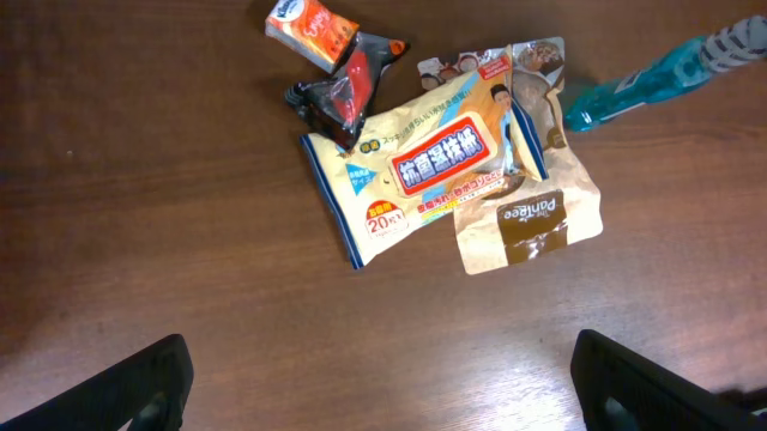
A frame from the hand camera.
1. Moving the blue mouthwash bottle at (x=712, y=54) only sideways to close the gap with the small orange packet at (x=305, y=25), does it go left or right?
Left.
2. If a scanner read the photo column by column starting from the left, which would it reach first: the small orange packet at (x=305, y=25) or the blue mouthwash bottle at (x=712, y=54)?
The small orange packet.
